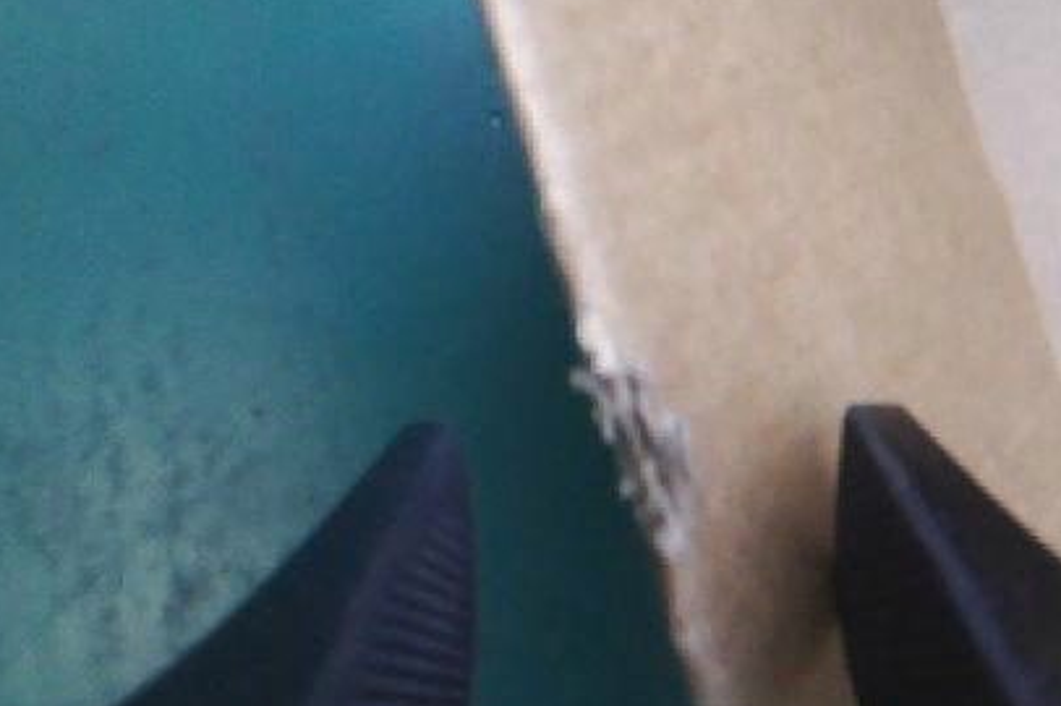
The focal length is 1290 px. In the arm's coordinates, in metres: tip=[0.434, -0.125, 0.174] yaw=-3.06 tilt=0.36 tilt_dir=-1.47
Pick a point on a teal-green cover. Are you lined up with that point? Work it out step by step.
Teal-green cover: at (100, 132)
Going straight down, the gripper lands at: (655, 510)
Gap right in the picture: about -0.094 m
Gap up in the picture: about 0.041 m
Picture right, in the arm's axes = (cos(yaw), sin(yaw)) = (cos(-3.06), sin(-3.06)) = (-0.997, -0.082)
Picture up, in the arm's axes = (-sin(yaw), cos(yaw)) = (0.082, -0.997)
Move = gap right * picture right + gap up * picture up = -0.094 * (-0.997, -0.082) + 0.041 * (0.082, -0.997) = (0.097, -0.033) m
Goal = tip + move = (0.434, -0.125) + (0.097, -0.033) = (0.531, -0.158) m
Length of the move = sqrt(0.097^2 + (-0.033)^2) = 0.102 m
Lined up (within 0.02 m)? 0.102 >= 0.02, so no
